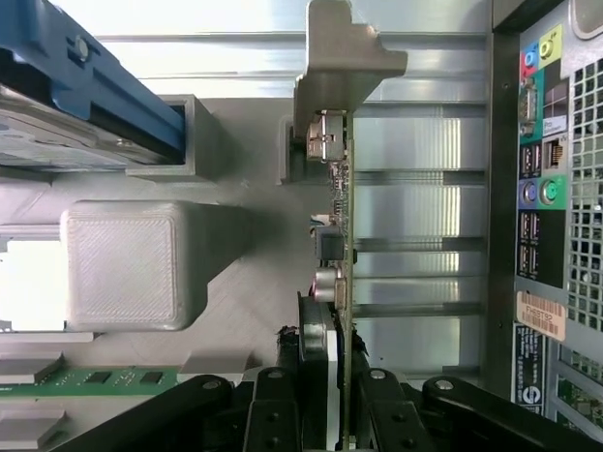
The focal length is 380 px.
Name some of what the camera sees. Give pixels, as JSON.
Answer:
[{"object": "gpu", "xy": [344, 218]}]

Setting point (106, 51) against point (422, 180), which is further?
point (422, 180)

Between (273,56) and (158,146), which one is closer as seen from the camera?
(158,146)

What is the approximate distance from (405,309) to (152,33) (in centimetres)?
22.1

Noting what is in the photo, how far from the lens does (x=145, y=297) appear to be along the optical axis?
8.0cm

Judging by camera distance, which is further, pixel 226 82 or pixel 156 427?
pixel 226 82

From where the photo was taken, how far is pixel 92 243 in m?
0.080

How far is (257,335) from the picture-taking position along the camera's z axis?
0.225 m

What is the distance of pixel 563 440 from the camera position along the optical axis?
3.03 inches

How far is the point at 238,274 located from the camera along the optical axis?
223 mm

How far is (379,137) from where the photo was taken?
22.5cm

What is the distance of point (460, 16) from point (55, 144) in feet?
0.720

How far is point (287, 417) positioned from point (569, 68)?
0.189 meters

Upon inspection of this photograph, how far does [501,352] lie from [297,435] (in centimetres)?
18.3

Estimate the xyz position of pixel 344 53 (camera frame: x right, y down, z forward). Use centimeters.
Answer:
(1.0, -3.9, 8.6)

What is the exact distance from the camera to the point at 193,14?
0.220 metres

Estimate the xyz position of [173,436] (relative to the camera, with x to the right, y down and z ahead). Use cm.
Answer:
(-2.9, 4.8, 8.6)

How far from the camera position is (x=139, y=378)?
0.208 m
